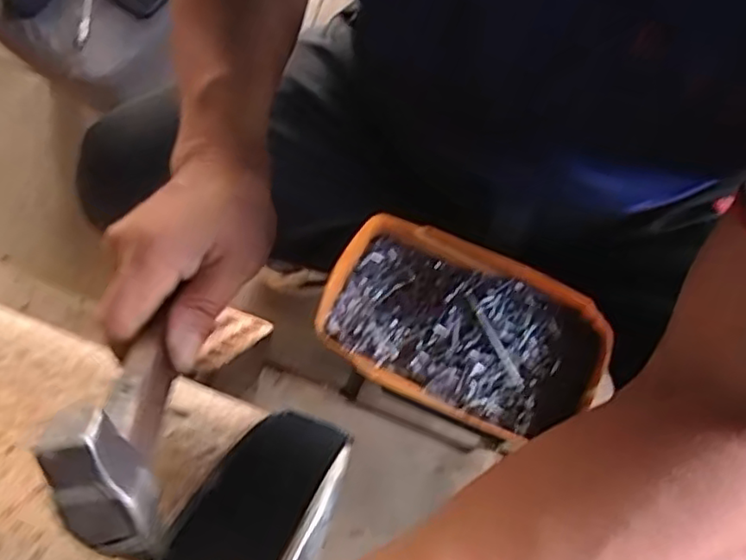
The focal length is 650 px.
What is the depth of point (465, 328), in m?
0.48
